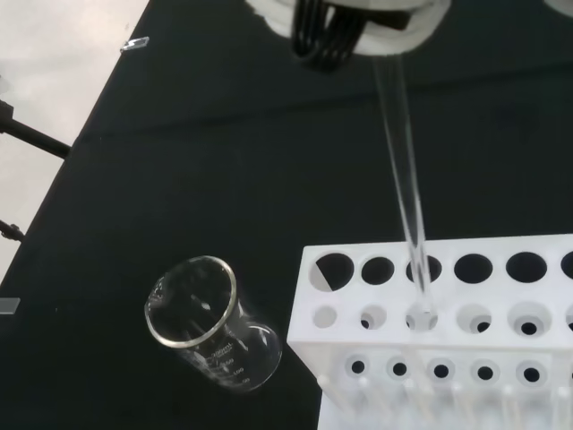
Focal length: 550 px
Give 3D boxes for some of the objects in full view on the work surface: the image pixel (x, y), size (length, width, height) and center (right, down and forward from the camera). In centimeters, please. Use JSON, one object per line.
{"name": "clear glass beaker", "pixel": [196, 309], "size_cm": [6.9, 6.6, 9.9], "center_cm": [-4.9, 8.7, 41.3]}

